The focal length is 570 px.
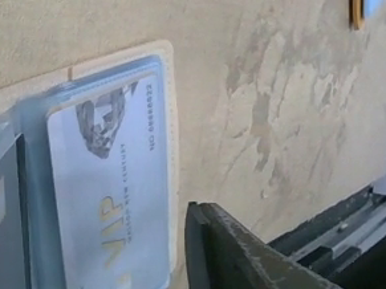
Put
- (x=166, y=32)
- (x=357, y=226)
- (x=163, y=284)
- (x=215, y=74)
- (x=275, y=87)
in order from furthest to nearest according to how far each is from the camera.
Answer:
1. (x=357, y=226)
2. (x=275, y=87)
3. (x=215, y=74)
4. (x=163, y=284)
5. (x=166, y=32)

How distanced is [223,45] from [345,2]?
21.0 centimetres

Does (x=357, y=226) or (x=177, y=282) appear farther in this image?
(x=357, y=226)

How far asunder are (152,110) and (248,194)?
0.136 metres

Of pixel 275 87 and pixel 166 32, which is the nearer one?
pixel 166 32

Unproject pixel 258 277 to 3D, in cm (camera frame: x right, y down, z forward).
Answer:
(1.0, 2.1, 9.4)

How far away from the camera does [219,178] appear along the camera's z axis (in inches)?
11.77

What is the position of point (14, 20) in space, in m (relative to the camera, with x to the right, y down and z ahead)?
(-0.052, -0.036, 0.159)

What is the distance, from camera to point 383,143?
0.667 metres

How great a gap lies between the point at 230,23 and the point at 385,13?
0.342m

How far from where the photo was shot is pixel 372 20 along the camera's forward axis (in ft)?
1.754

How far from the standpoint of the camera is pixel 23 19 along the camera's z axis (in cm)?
16.2

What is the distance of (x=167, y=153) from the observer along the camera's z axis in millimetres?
242

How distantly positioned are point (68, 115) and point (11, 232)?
0.040 meters

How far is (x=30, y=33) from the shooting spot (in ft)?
0.543

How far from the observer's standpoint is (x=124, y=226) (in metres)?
0.211

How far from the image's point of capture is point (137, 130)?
0.206 meters
